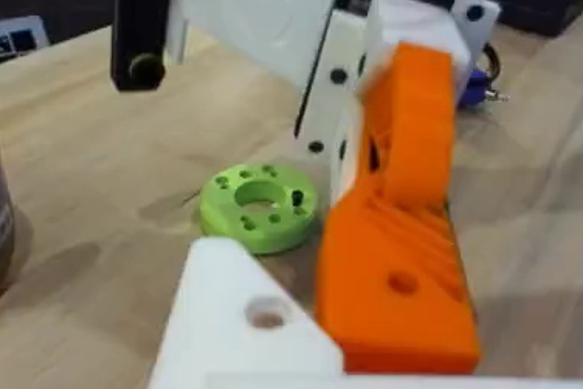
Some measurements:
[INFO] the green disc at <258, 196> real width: 8.3cm.
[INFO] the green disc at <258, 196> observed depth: 43.9cm.
